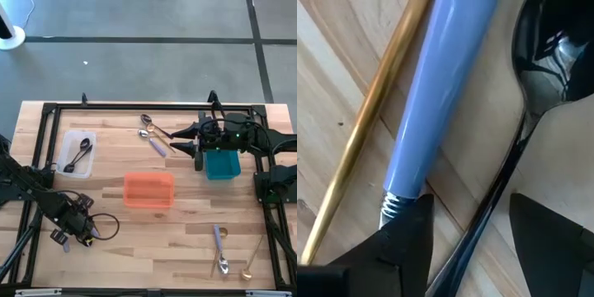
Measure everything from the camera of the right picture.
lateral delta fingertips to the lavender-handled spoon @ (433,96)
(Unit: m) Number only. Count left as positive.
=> +0.015
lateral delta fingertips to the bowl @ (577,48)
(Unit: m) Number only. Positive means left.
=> -0.032
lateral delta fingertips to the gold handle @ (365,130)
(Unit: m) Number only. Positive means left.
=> +0.040
